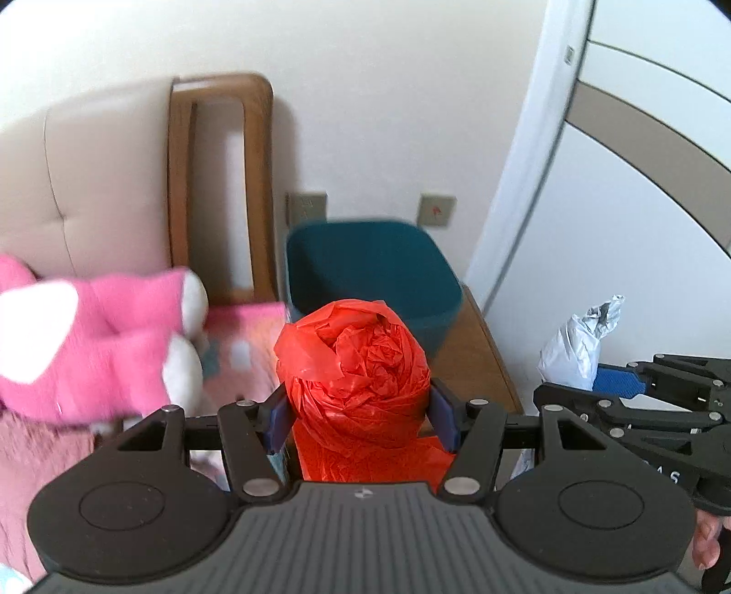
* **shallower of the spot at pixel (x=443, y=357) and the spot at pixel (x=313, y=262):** The spot at pixel (x=313, y=262).
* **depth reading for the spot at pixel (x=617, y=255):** 0.442 metres.
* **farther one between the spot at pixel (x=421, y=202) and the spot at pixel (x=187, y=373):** The spot at pixel (x=421, y=202).
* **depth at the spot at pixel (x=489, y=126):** 0.594 metres.
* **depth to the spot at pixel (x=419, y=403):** 0.118 metres.
